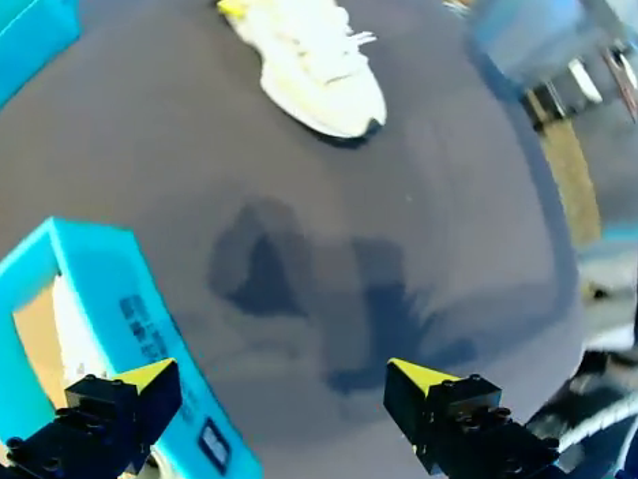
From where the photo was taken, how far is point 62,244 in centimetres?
15.4

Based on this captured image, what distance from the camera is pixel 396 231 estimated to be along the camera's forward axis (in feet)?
1.11

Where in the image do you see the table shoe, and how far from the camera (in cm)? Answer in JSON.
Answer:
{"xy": [311, 44], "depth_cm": 24.1}

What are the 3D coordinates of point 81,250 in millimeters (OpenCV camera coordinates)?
(-194, 6, 178)

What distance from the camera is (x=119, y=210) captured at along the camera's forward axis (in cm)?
28.9

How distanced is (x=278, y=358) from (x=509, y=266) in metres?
0.35

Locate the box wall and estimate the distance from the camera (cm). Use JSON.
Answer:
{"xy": [145, 329], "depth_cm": 22.8}

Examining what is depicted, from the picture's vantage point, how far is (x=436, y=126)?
354mm

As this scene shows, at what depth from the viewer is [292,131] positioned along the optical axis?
32.4 centimetres

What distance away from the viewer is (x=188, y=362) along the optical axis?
0.925 feet

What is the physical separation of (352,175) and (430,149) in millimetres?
119

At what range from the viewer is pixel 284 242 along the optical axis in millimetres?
317

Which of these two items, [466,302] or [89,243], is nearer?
[89,243]

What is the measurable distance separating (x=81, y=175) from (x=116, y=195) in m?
0.07

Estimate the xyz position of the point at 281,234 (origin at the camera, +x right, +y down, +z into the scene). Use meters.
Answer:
(-0.041, -0.006, 0.317)

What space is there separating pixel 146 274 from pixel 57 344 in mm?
196

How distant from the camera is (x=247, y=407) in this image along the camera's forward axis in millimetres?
303

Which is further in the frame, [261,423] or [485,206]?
[485,206]

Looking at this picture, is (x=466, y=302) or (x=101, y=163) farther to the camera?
(x=466, y=302)
